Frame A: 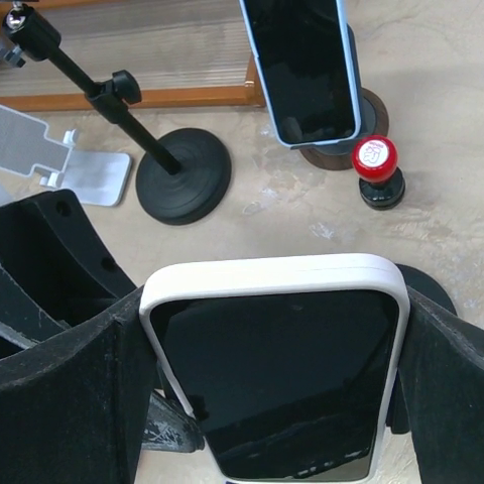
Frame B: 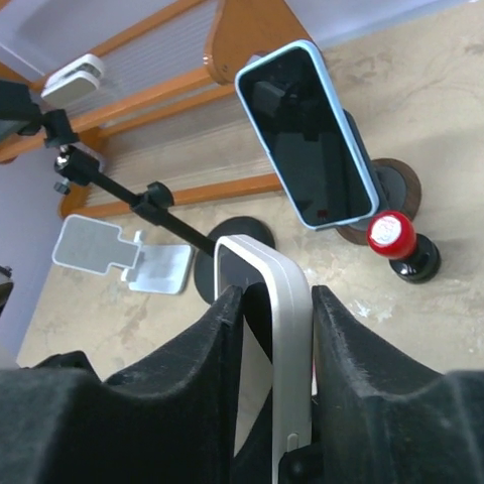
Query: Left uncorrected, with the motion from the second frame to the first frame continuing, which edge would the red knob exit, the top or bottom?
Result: Top
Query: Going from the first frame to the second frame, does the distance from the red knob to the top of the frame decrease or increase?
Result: Increase
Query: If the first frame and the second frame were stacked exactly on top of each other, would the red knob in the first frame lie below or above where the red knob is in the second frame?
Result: Above
